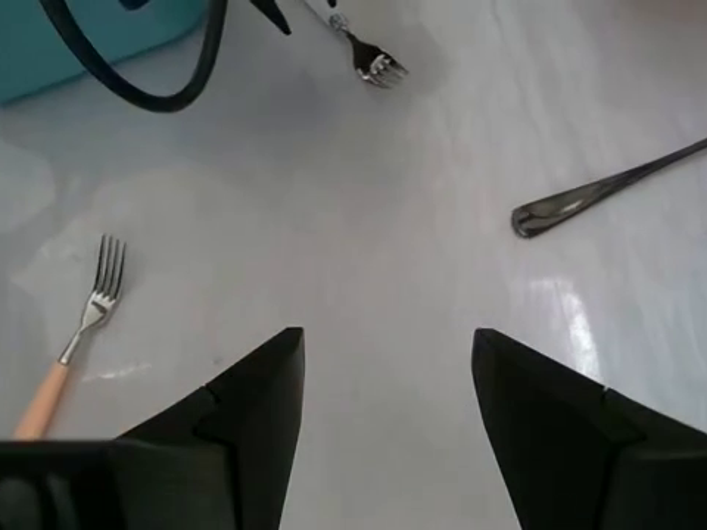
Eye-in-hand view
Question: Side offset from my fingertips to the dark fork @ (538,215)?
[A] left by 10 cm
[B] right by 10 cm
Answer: [B] right by 10 cm

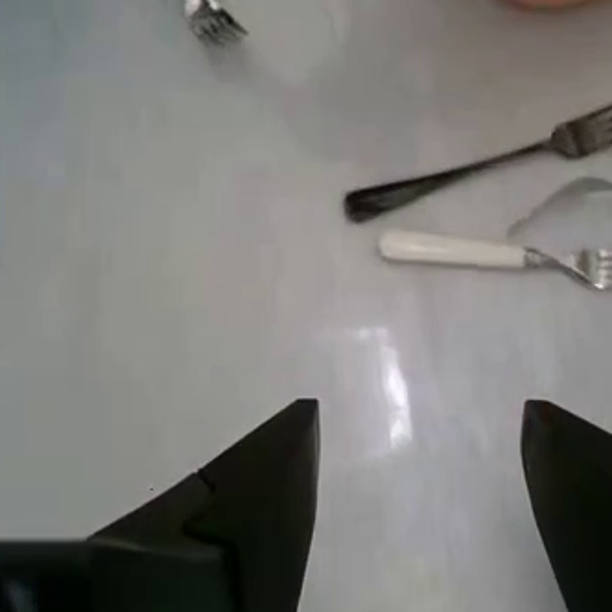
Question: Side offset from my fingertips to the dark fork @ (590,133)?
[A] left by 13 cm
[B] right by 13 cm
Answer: [B] right by 13 cm

